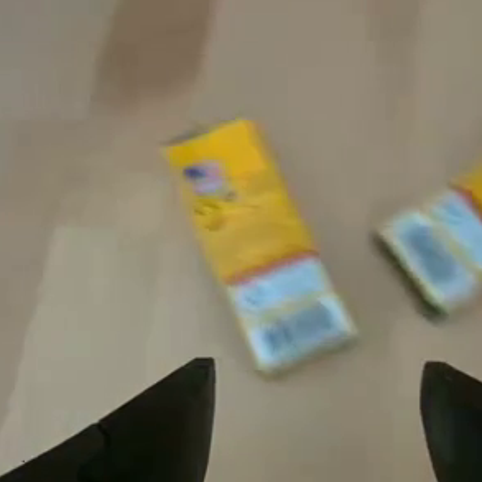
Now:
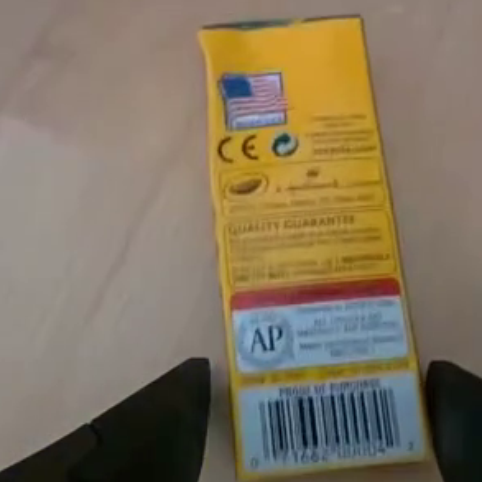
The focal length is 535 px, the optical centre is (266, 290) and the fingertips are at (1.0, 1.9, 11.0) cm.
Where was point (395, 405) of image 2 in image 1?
[330, 312]
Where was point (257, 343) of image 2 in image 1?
[247, 301]
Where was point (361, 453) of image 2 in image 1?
[318, 341]
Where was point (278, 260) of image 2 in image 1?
[245, 256]
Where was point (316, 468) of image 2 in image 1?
[297, 354]
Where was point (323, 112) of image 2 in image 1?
[244, 174]
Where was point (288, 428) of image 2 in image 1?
[276, 338]
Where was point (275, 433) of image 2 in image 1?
[270, 342]
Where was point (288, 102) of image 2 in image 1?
[224, 173]
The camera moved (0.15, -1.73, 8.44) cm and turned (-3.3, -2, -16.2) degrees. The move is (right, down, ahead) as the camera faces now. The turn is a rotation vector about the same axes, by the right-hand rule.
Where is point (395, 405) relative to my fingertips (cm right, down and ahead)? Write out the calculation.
In image 1: (330, 312)
Lens distortion: small
Without the rotation = (330, 312) rotated by (3.3, 2, 16.2) degrees = (344, 301)
Parallax in y = 301 - 405 = -104 px
Pixels from centre = 301 - 290 = 11 px
Depth = (focal length * move down - pixels from centre * move ahead) / parallax = (535 * (-1.73) - 11 * 8.44) / (-104) = (-925.55 - 92.84) / (-104) = -1018.39 / (-104) = 9.8 cm
Right of the camera = (x - centre x) * depth / focal length = (395 - 266) * 9.8 / 535 = 2.4 cm
Down from the camera = (y - centre y) * depth / focal length = (405 - 290) * 9.8 / 535 = 2.1 cm
From the fingertips = (right, down, depth) - fingertips = (2.4, 2.1, 9.8) - (1.0, 1.9, 11.0) = (1.4, 0.2, -1.2) cm
Is that point where the fingertips would close? yes
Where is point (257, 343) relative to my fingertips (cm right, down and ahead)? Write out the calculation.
In image 1: (247, 301)
Lens distortion: small
Without the rotation = (247, 301) rotated by (3.3, 2, 16.2) degrees = (267, 267)
Parallax in y = 267 - 343 = -76 px
Pixels from centre = 267 - 290 = -23 px
Depth = (focal length * move down - pixels from centre * move ahead) / parallax = (535 * (-1.73) - (-23) * 8.44) / (-76) = (-925.55 - (-194.12)) / (-76) = -731.43 / (-76) = 9.6 cm
Right of the camera = (x - centre x) * depth / focal length = (257 - 266) * 9.6 / 535 = -0.2 cm
Down from the camera = (y - centre y) * depth / focal length = (343 - 290) * 9.6 / 535 = 1.0 cm
From the fingertips = (right, down, depth) - fingertips = (-0.2, 1.0, 9.6) - (1.0, 1.9, 11.0) = (-1.2, -0.9, -1.4) cm
Is that point where the fingertips would close? maybe
